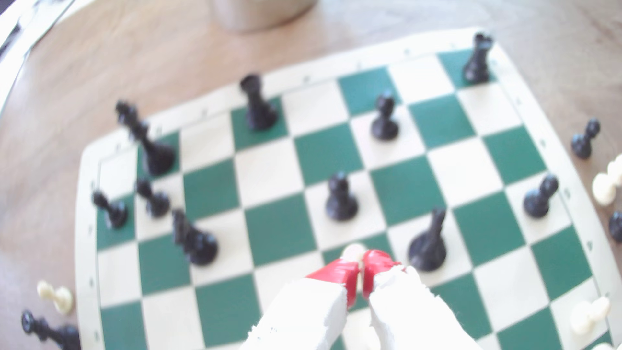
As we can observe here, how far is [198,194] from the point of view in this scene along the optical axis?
0.24 meters

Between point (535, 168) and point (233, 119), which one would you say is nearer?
point (535, 168)

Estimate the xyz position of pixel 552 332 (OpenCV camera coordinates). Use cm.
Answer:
(12.5, 8.3, 17.1)

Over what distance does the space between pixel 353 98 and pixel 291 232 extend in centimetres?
10.0

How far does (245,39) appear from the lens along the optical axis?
1.001 feet

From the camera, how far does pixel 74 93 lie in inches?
12.42

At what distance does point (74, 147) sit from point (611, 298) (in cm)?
42.2

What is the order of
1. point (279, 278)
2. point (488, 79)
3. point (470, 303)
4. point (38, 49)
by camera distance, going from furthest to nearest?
point (38, 49)
point (488, 79)
point (279, 278)
point (470, 303)

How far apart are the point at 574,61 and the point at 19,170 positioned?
21.00 inches

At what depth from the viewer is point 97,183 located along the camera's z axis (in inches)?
10.10

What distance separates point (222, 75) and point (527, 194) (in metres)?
0.23

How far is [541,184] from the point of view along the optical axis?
0.19 meters

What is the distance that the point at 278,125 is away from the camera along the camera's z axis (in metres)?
0.26

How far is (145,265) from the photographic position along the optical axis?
221mm

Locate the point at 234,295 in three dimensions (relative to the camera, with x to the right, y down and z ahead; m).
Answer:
(-0.051, 0.061, 0.207)

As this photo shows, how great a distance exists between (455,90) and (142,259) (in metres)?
0.23

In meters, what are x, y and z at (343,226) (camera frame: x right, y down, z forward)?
(0.009, 0.024, 0.220)

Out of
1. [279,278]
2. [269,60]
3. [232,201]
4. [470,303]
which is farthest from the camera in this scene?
[269,60]

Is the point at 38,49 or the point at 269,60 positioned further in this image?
the point at 38,49

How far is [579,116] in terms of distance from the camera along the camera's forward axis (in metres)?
0.24

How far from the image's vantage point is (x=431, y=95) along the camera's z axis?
0.26 metres

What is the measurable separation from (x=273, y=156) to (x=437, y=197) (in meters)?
0.10

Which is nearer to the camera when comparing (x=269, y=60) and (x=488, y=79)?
(x=488, y=79)
